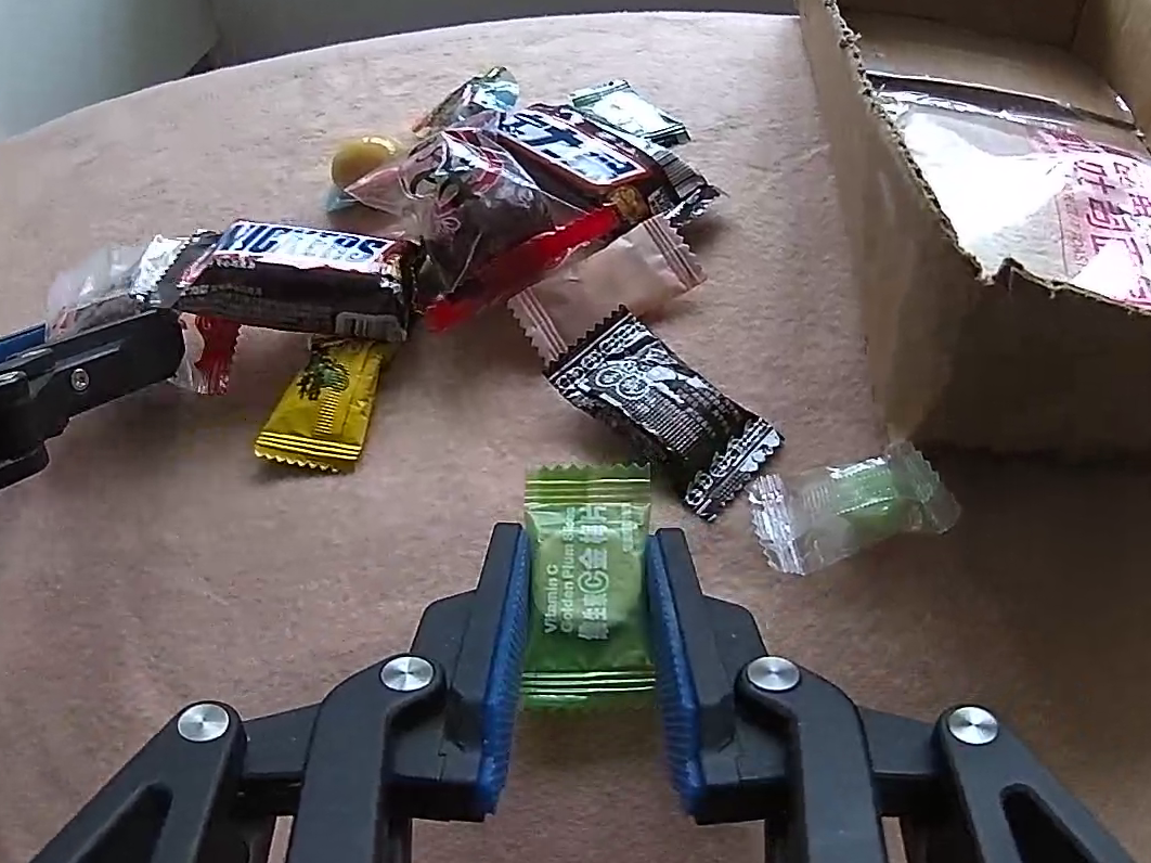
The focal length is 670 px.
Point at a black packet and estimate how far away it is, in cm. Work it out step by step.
Location: (663, 409)
Opposite edges: (585, 337), (749, 484)
Size in pixels = sqrt((749 - 585)^2 + (484 - 337)^2) = 220 px
Physical size: about 5.1 cm
Depth = focal length * physical size / size in pixels = 670 * 5.1 / 220 = 15.5 cm
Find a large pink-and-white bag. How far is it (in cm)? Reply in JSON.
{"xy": [1108, 214], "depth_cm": 11.9}
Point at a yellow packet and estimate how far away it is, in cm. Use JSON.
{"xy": [322, 409], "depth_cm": 15.9}
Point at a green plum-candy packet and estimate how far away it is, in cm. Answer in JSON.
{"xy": [584, 582], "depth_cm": 11.5}
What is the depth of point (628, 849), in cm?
9.8
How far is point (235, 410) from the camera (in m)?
0.17
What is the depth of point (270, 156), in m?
0.25
